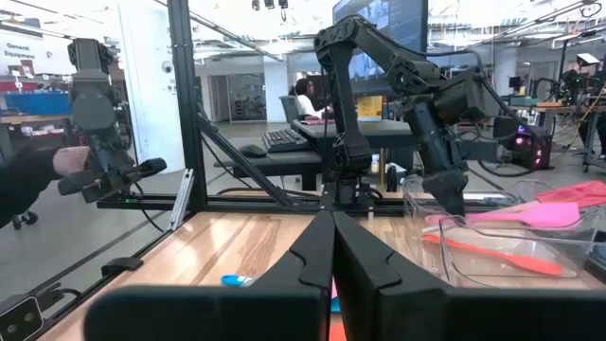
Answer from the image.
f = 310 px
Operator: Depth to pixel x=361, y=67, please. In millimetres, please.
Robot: Approximately 1112 mm.
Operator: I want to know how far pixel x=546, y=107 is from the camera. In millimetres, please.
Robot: Approximately 4136 mm.
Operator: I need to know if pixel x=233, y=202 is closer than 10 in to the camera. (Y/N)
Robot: N.
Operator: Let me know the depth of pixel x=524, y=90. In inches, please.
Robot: Approximately 189.3 in.
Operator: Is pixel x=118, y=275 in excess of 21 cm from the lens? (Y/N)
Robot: Y.
